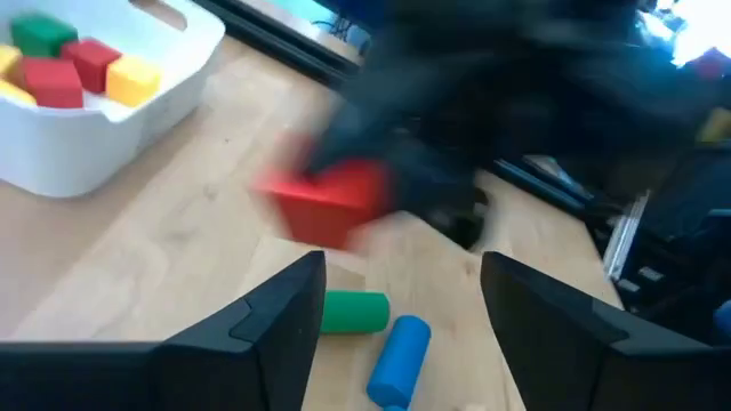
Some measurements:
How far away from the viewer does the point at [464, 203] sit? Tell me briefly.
Estimated at 16.2 centimeters.
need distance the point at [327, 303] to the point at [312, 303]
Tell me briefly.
About 17.0 centimeters.
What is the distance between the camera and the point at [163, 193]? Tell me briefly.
It's about 28.3 centimeters away.
